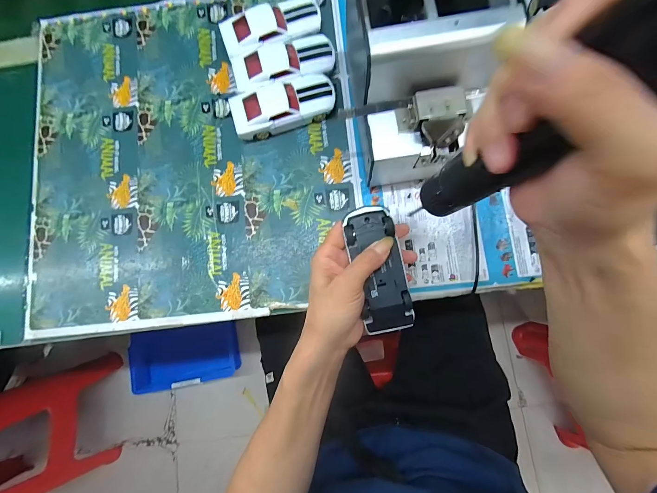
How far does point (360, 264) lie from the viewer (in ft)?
0.88

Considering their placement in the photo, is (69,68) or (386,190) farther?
(69,68)

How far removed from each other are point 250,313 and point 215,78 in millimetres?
320

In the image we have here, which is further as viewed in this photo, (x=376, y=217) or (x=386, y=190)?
(x=386, y=190)

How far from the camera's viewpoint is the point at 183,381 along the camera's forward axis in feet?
3.28

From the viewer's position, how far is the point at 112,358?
109.4 cm

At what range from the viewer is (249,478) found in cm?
30.3

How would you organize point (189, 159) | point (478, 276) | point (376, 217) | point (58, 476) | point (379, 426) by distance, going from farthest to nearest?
point (58, 476) > point (379, 426) > point (189, 159) > point (478, 276) > point (376, 217)

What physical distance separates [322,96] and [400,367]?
46.3cm

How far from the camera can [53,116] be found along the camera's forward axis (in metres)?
0.40

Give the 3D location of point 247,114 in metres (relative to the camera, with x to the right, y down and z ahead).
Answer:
(-0.099, -0.162, 0.351)

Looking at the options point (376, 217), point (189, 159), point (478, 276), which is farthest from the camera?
point (189, 159)

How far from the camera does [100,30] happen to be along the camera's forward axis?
0.41m

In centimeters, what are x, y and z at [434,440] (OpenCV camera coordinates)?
(15.2, 27.6, 40.8)

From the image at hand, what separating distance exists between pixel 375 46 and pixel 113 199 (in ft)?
1.20

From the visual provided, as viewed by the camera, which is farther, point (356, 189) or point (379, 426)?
point (379, 426)

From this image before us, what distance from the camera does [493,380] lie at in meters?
0.47

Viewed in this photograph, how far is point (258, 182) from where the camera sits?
37.0cm

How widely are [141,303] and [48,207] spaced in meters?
0.19

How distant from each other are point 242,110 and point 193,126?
0.08m

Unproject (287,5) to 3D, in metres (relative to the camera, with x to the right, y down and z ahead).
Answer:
(-0.052, -0.312, 0.370)

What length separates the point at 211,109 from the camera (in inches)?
15.21

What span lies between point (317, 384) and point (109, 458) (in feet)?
4.01
